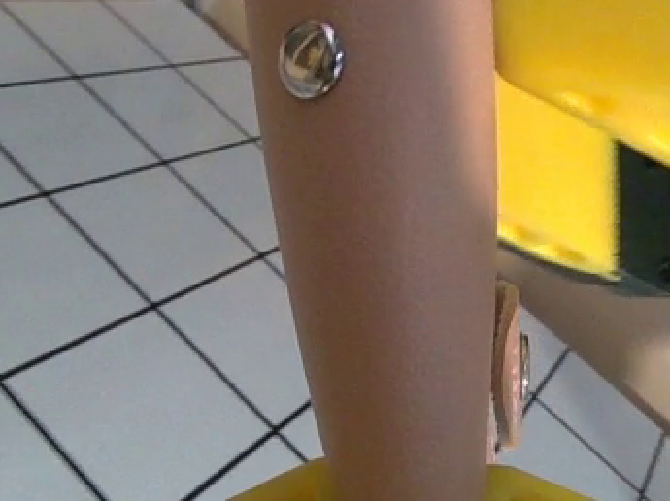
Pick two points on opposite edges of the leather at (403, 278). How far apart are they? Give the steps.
Physical span ~ 1.9 cm
Edges: (289, 284), (494, 274)
Span in pixels = sqrt((494 - 289)**2 + (284 - 274)**2) = 205 px
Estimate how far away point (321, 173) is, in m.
0.066
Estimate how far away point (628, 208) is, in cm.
16.8
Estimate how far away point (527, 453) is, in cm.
51.1
